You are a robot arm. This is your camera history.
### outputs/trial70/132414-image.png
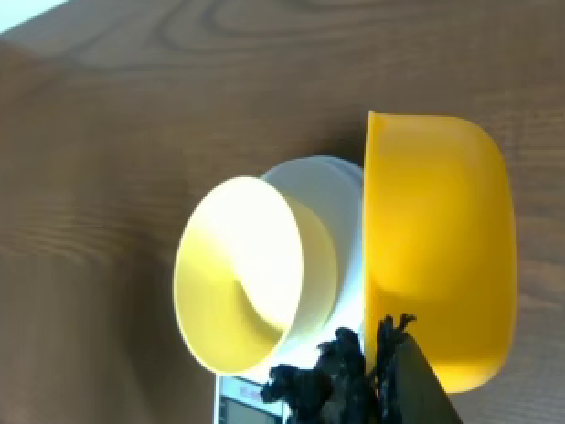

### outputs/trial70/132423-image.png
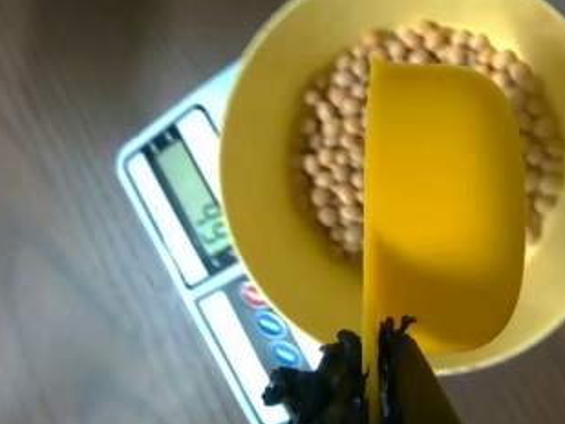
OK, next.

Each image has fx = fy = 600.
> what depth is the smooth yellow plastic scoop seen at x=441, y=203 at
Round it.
about 11 centimeters
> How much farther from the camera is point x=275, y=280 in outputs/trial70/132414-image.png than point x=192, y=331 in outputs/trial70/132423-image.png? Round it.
9 centimeters
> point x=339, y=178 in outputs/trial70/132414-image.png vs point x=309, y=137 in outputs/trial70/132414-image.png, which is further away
point x=309, y=137 in outputs/trial70/132414-image.png
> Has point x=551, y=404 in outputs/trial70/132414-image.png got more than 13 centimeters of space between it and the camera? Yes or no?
yes
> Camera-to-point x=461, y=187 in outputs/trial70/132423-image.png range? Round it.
about 11 centimeters
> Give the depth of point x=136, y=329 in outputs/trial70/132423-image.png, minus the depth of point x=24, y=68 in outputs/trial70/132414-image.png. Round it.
-58 centimeters
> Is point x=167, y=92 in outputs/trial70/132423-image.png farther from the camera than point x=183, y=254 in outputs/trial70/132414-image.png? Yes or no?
no
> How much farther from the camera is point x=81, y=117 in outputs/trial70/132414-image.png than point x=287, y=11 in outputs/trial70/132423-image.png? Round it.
57 centimeters
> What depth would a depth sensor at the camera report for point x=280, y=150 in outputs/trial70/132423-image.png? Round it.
about 20 centimeters
